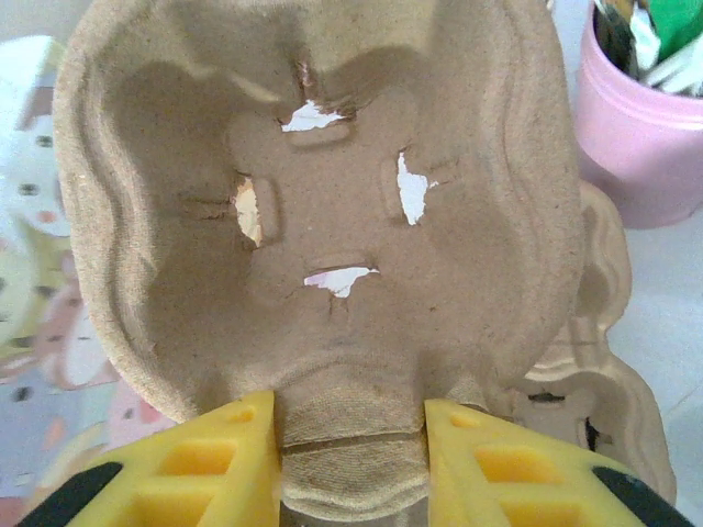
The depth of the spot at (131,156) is 0.091 meters.
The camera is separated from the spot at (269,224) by 0.124 meters.
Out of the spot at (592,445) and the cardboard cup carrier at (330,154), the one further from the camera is the spot at (592,445).
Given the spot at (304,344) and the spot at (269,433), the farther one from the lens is the spot at (304,344).
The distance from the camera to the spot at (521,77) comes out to 0.085 meters.
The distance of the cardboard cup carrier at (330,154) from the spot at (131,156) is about 0.053 meters.
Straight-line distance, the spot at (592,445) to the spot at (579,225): 0.231 meters.
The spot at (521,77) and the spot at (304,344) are 0.072 meters apart.
